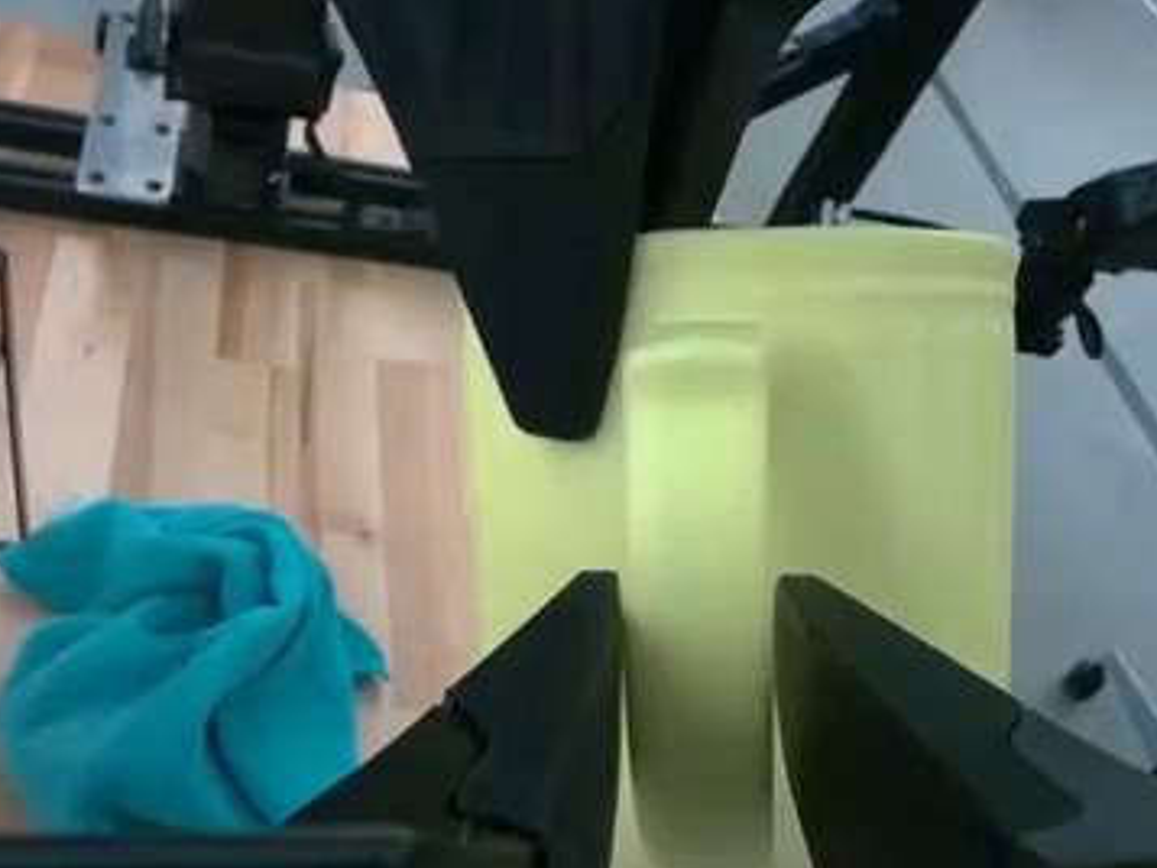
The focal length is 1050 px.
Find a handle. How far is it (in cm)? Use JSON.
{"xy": [695, 584], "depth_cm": 9.9}
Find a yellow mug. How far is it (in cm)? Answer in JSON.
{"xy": [802, 445], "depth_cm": 12.5}
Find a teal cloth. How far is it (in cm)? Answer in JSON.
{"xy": [176, 710], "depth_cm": 38.5}
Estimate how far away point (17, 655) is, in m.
0.422
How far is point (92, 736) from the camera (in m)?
0.385
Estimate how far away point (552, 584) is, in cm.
13.3
